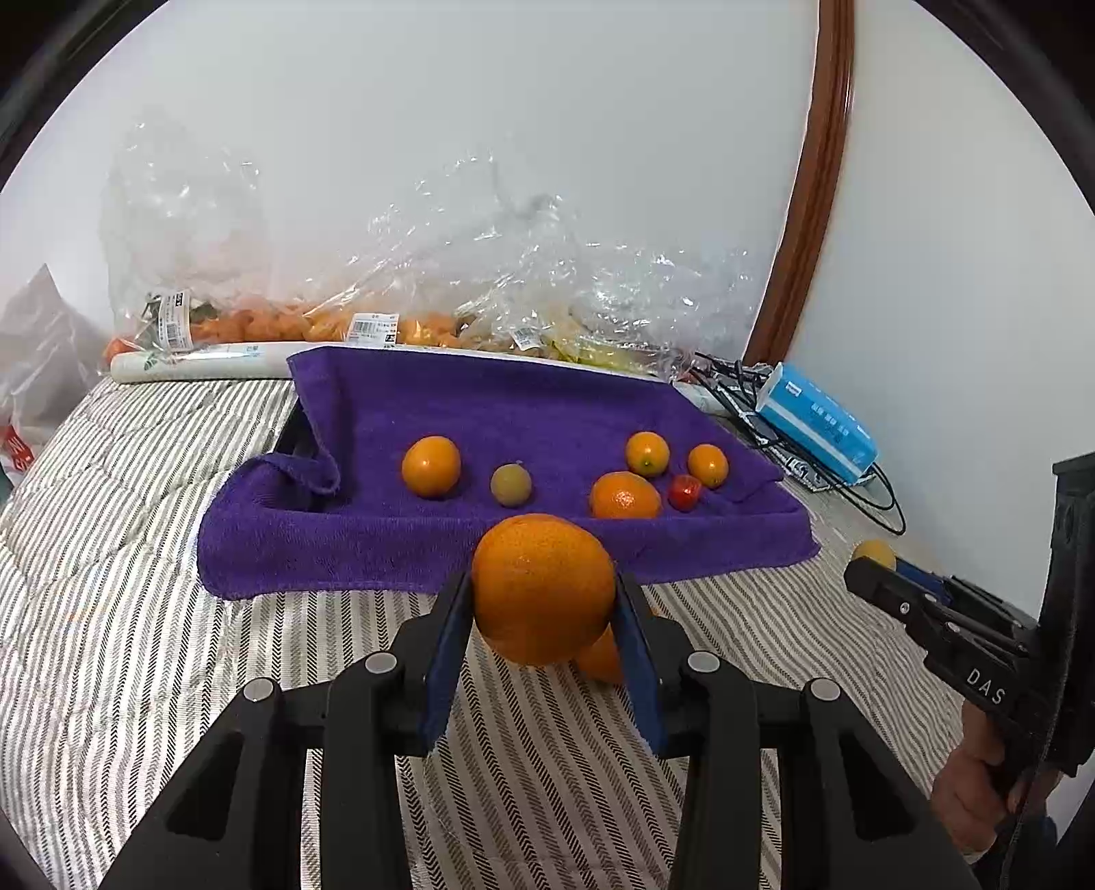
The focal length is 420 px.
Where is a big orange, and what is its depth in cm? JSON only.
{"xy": [545, 589], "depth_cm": 10.3}
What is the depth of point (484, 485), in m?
0.255
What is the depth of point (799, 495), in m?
0.363
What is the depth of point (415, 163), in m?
0.364
